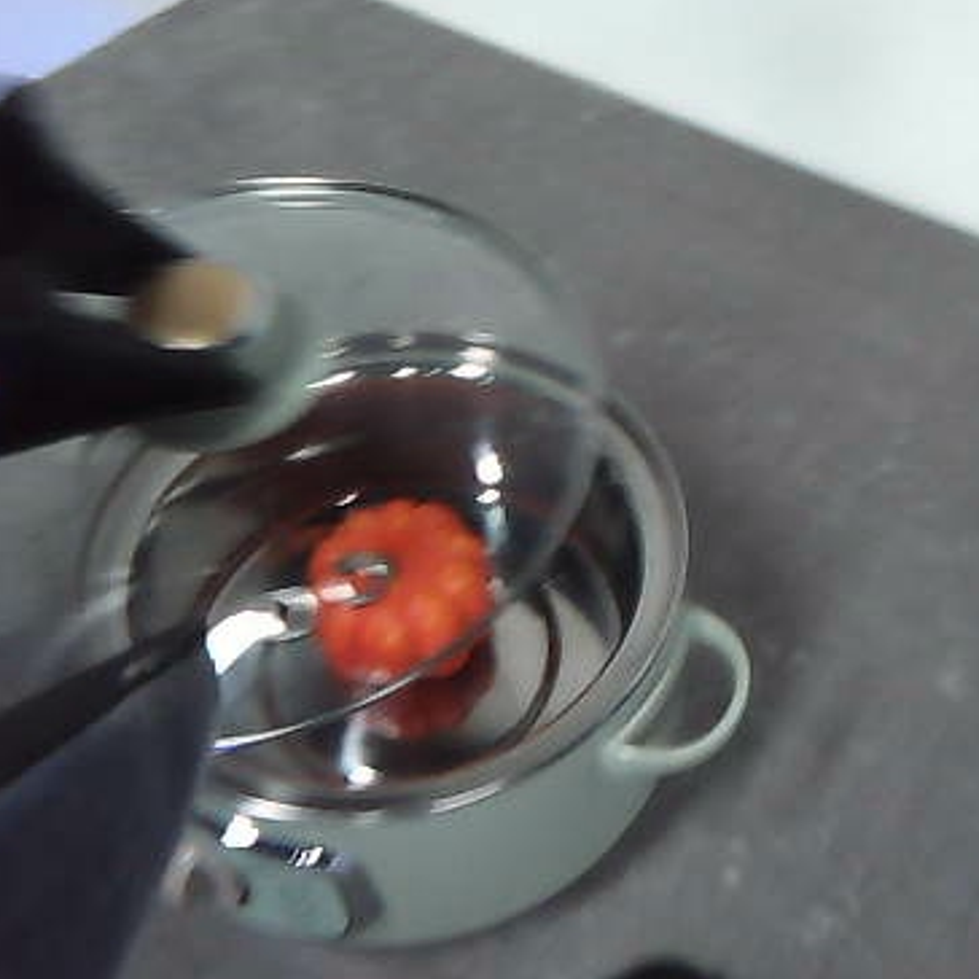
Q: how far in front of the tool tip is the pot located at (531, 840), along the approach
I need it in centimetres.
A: 24.7 cm
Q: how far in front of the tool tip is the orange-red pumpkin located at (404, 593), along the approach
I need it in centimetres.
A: 32.7 cm
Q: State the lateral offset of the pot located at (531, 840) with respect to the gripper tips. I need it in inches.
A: left: 1.6 in
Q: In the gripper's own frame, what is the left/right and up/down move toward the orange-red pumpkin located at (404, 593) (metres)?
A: left: 0.099 m, down: 0.177 m
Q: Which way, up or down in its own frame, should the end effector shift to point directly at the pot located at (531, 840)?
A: down
